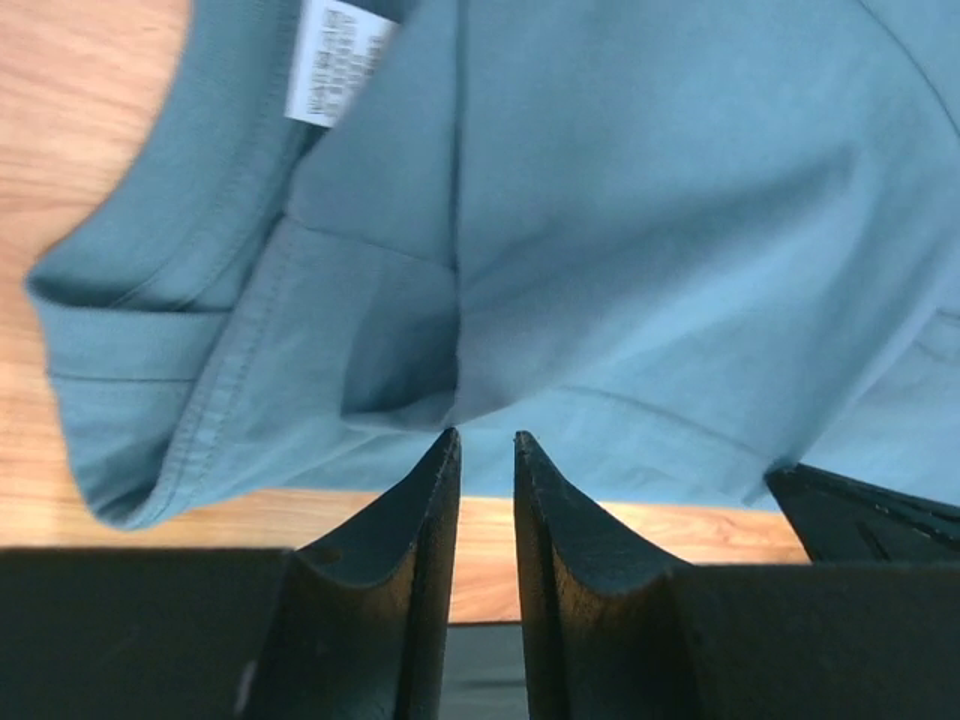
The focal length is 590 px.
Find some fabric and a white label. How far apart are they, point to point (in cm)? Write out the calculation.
Fabric: at (648, 233), depth ≈ 17.3 cm
White label: at (341, 38), depth ≈ 12.2 cm
Gap across the image ≈ 8.4 cm
Depth gap = 17.3 − 12.2 = 5.1 cm
Distance = √(gap across the image² + depth gap²) = √(8.4² + 5.1²) = 9.8 cm
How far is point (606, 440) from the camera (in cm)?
22.7
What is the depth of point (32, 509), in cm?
17.9
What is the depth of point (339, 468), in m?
0.20
